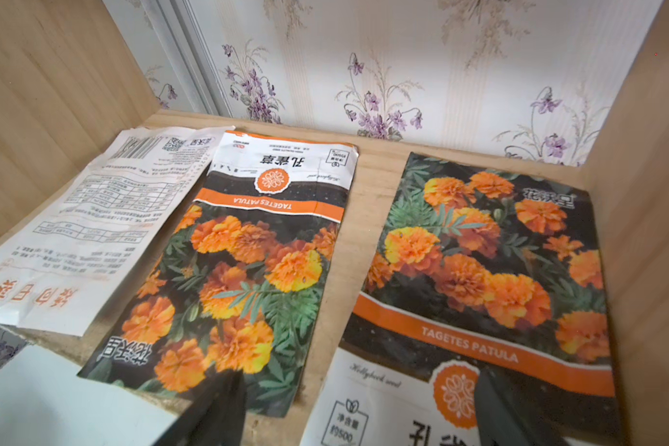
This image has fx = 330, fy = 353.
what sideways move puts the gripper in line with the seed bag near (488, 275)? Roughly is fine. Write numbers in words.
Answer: Right by seven centimetres.
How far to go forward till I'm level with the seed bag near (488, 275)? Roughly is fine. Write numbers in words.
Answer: Seven centimetres.
